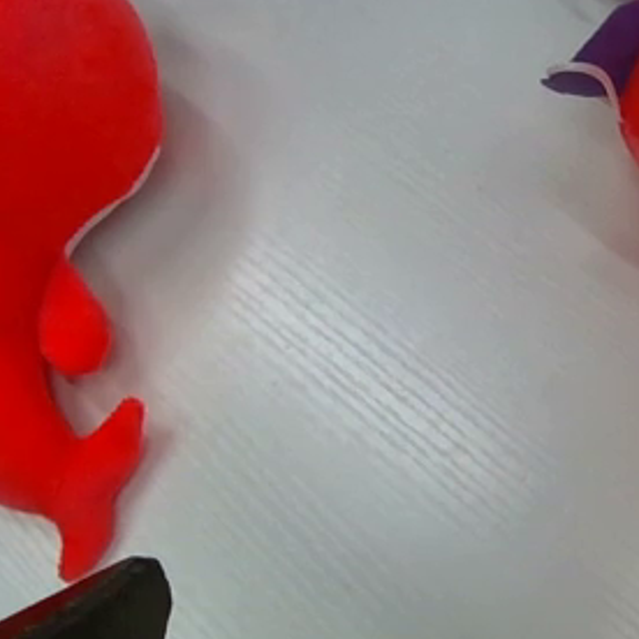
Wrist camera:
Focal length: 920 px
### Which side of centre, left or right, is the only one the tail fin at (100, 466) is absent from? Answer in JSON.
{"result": "right"}

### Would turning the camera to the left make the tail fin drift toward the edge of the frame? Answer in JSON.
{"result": "no"}

